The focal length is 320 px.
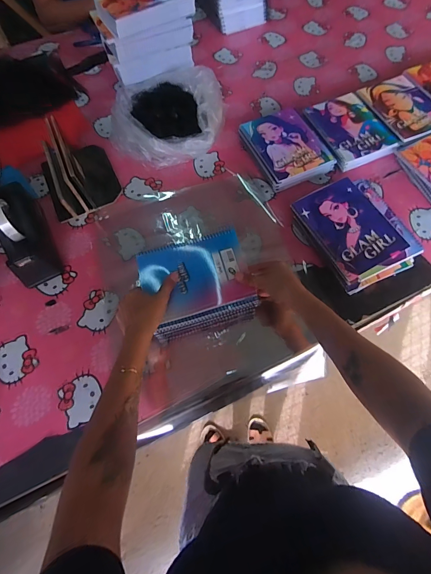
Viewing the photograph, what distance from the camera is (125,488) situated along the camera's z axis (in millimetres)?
403

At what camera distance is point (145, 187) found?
753mm

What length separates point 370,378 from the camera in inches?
17.25

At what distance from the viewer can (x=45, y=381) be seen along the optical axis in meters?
0.607

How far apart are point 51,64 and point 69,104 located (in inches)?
8.21

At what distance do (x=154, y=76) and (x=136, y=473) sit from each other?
1.401 meters

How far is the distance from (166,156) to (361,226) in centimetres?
47.4

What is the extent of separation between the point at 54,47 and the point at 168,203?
29.92 inches

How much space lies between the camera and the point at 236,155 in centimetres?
77.3

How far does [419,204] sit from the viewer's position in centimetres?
69.5

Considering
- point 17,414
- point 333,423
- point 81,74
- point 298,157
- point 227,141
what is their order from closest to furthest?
point 17,414, point 298,157, point 227,141, point 81,74, point 333,423

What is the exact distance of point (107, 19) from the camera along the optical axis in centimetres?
68.6

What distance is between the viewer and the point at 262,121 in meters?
0.755

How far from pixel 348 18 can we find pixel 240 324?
112.3 cm

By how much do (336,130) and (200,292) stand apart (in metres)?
0.530

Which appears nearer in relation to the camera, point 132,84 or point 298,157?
point 298,157

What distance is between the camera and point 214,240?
62.2 cm

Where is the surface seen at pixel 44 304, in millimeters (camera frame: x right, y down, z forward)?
(-344, 30, 658)

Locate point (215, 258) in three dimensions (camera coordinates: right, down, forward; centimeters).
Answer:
(0.1, -5.7, 59.8)

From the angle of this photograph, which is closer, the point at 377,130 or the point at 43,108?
the point at 377,130

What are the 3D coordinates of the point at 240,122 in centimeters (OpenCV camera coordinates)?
(7.0, -45.5, 82.2)

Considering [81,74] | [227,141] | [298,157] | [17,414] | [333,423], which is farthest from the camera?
[333,423]

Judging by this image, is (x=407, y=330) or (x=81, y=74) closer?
(x=81, y=74)
